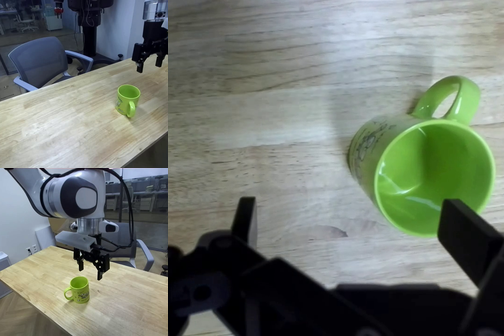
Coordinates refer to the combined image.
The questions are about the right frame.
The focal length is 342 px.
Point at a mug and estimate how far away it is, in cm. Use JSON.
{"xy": [429, 173], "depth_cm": 32.2}
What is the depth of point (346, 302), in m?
0.080
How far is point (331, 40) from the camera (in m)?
0.308
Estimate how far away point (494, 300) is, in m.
0.082
